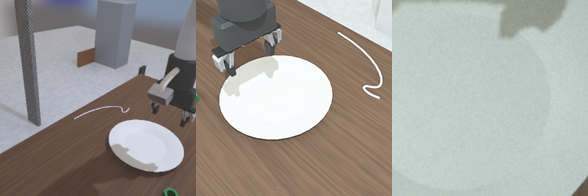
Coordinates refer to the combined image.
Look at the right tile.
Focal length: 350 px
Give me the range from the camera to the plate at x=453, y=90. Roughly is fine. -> around 24 centimeters
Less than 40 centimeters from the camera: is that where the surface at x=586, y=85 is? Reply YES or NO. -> YES
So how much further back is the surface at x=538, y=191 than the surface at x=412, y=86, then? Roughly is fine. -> around 4 centimeters
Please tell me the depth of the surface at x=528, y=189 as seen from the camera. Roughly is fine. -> around 28 centimeters
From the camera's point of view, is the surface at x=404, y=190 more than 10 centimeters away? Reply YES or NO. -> YES
